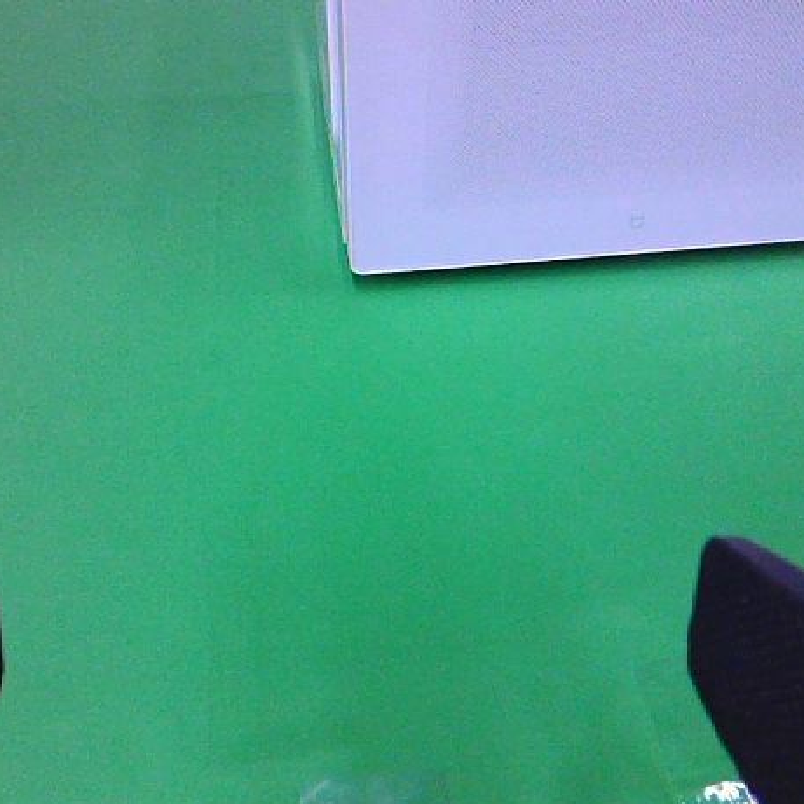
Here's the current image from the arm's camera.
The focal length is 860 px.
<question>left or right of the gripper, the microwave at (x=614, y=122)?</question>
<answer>Right.</answer>
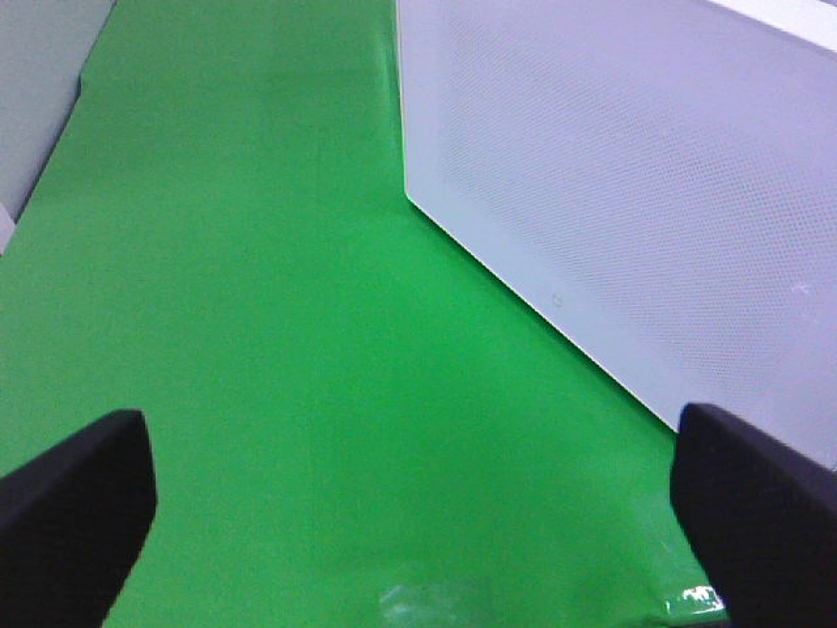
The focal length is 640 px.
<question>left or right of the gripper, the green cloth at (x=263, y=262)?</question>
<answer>Left.</answer>
